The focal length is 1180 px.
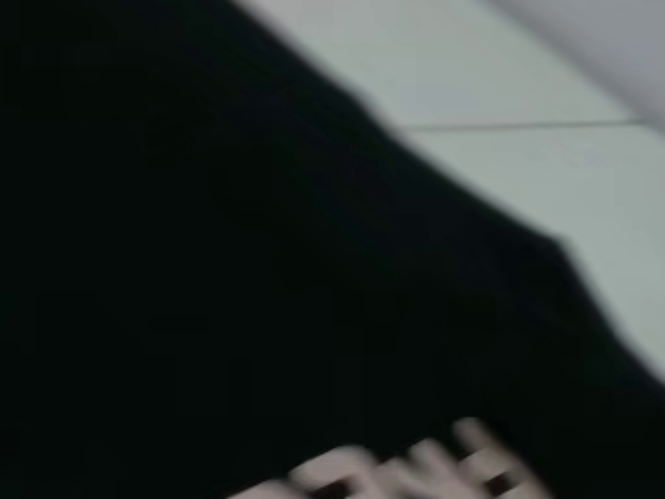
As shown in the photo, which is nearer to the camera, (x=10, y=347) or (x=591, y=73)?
(x=10, y=347)

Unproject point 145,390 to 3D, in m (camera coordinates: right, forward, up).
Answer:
(-0.061, 0.389, -0.046)

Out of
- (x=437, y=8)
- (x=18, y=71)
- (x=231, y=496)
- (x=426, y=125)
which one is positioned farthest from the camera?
(x=437, y=8)

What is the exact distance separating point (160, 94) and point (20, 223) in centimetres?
15.6

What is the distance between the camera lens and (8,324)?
0.384 metres

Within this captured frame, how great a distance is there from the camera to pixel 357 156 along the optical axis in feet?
2.037

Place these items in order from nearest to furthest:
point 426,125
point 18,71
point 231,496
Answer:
1. point 231,496
2. point 18,71
3. point 426,125

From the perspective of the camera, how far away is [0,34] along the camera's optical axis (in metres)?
0.549

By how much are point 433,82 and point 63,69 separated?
12.29 inches

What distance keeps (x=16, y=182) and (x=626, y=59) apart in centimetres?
65.9

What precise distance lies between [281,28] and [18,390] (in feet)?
1.392

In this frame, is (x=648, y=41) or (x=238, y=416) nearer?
(x=238, y=416)

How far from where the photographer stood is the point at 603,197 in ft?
2.524

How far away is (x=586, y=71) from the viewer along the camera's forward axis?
101.0cm

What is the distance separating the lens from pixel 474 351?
1.649ft

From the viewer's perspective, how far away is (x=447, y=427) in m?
0.455

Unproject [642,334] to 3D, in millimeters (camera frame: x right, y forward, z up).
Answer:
(163, 618, -45)

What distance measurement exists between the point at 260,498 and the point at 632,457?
0.172 meters

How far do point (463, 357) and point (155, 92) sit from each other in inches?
7.81

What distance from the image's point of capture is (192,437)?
38.2 cm

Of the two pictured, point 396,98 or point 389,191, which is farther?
point 396,98

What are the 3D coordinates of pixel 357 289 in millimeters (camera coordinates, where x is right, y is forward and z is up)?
(11, 506, -17)

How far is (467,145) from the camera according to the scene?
2.386 ft
